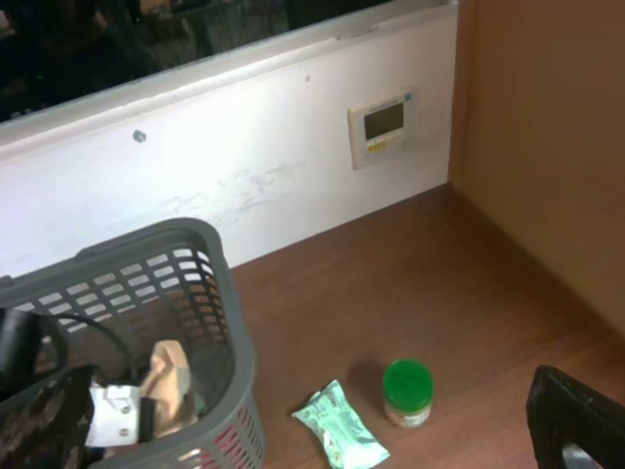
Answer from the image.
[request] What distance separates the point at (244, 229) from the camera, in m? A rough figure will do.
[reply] about 0.82 meters
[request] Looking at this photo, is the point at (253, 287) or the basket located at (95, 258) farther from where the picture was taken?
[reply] the point at (253, 287)
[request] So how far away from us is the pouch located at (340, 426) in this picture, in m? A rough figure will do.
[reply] about 0.58 meters
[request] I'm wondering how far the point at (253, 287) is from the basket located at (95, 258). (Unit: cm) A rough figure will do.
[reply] about 33 centimeters
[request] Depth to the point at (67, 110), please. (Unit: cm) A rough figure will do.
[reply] about 59 centimeters
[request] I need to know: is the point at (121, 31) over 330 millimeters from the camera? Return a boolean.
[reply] true
